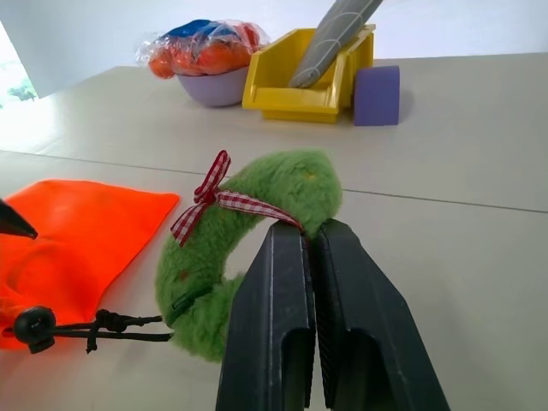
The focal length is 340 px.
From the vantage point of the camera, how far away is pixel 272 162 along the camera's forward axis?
0.102 m

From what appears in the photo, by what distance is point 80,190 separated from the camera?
1.057ft

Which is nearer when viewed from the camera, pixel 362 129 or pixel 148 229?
pixel 148 229

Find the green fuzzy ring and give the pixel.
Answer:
[247, 257]

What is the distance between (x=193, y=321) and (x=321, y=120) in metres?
0.361

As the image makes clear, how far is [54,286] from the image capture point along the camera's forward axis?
22.7cm

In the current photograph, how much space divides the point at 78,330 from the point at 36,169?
1.110 ft

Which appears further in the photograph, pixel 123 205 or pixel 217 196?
pixel 123 205

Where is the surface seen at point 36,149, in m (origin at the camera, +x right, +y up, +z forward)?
(-0.337, 0.079, 0.482)

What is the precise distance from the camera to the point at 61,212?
0.292 m

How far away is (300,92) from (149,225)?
240 millimetres

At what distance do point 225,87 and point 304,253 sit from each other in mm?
441

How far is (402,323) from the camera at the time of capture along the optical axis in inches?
2.40

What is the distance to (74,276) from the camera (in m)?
0.234

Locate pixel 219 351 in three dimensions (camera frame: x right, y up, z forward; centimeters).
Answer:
(-1.4, -4.1, 9.5)

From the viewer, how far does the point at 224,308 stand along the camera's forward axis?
99 millimetres

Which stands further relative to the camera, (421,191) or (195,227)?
(421,191)

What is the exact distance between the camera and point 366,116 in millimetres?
398
